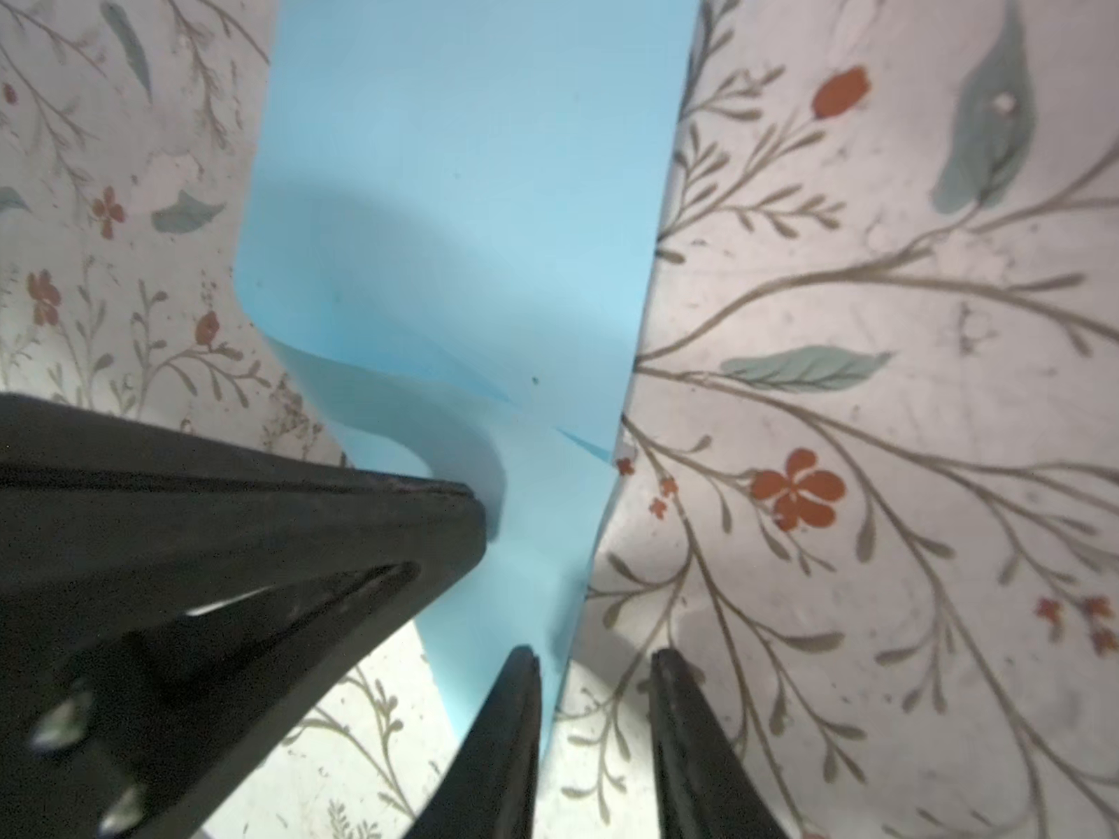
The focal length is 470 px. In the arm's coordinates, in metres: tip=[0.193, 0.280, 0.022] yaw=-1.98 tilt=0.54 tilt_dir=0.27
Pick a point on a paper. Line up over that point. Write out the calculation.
Paper: pixel (468, 132)
Where the gripper would land: (610, 647)
Gap right in the image ≈ -0.030 m
Gap up in the image ≈ 0.107 m
Image right, in the arm's axes = (cos(yaw), sin(yaw)) = (cos(-1.98), sin(-1.98)) = (-0.398, -0.917)
Image up, in the arm's axes = (-sin(yaw), cos(yaw)) = (0.917, -0.398)
Move = gap right × image right + gap up × image up = -0.030 × (-0.398, -0.917) + 0.107 × (0.917, -0.398) = (0.110, -0.015) m
Target = tip + move = (0.193, 0.280) + (0.110, -0.015) = (0.303, 0.265) m
Distance to move = √(0.110² + (-0.015)²) = 0.111 m
Lined up before moving (within 0.02 m)? 0.111 ≥ 0.02, so no
